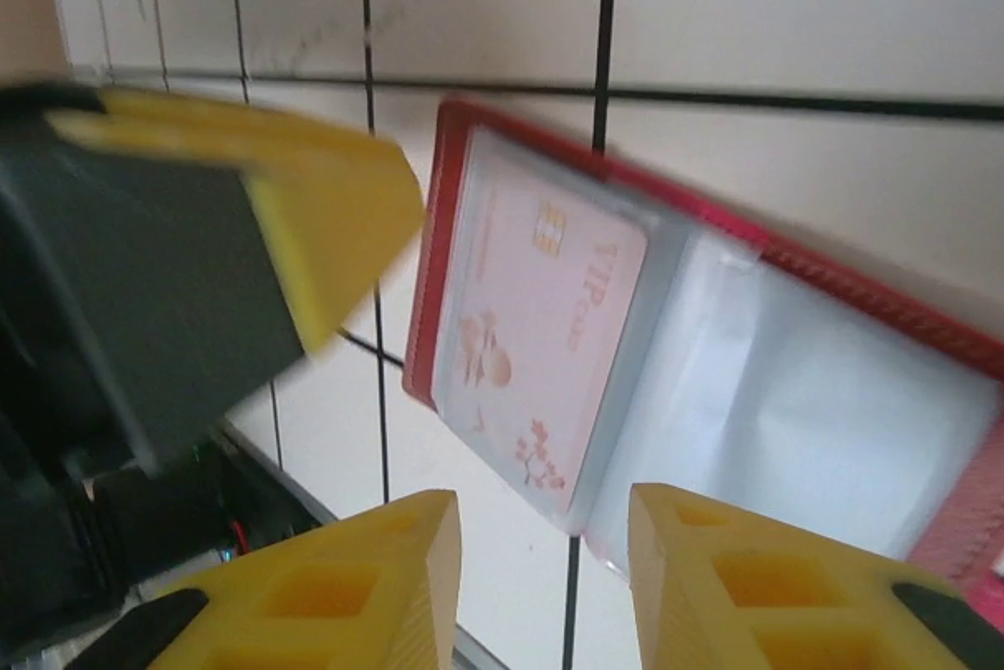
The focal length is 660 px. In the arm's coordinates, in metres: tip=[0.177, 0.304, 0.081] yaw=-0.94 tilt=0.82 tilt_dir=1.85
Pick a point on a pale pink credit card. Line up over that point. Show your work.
Pale pink credit card: at (538, 331)
Going straight down, the gripper lands at: (756, 396)
Gap right in the image: about -0.058 m
Gap up in the image: about 0.004 m
Image right, in the arm's axes = (cos(yaw), sin(yaw)) = (cos(-0.94), sin(-0.94)) = (0.590, -0.808)
Image up, in the arm's axes = (-sin(yaw), cos(yaw)) = (0.808, 0.590)
Move = gap right * image right + gap up * image up = -0.058 * (0.590, -0.808) + 0.004 * (0.808, 0.590) = (-0.031, 0.049) m
Target = tip + move = (0.177, 0.304) + (-0.031, 0.049) = (0.146, 0.353) m
Length of the move = sqrt((-0.031)^2 + 0.049^2) = 0.058 m
Already lined up (within 0.02 m)? 0.058 >= 0.02, so no
